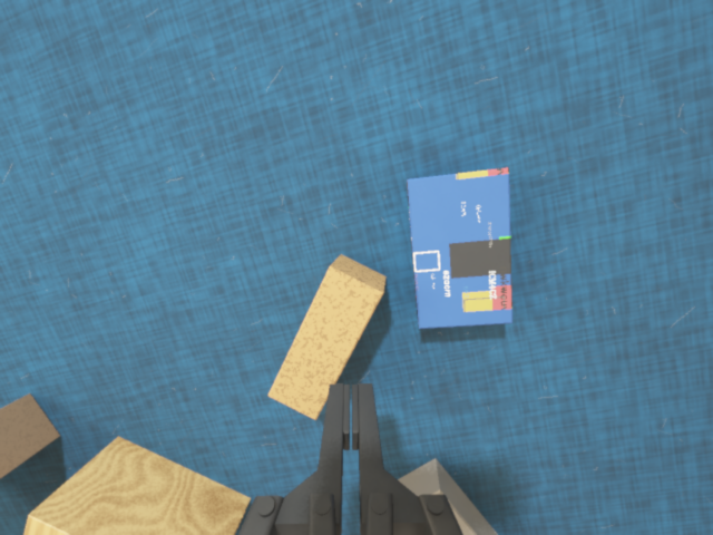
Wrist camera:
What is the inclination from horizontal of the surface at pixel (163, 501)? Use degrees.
around 90 deg

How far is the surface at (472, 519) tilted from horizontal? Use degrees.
around 89 deg

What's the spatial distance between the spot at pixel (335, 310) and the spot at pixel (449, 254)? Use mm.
around 58mm

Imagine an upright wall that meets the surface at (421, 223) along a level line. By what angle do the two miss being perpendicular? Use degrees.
around 0 deg

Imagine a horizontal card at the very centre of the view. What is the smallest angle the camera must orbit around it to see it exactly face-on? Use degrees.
around 14 deg

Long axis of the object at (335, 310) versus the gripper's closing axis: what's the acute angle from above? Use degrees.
around 64 deg

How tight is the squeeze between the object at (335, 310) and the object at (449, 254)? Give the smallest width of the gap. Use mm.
around 15mm

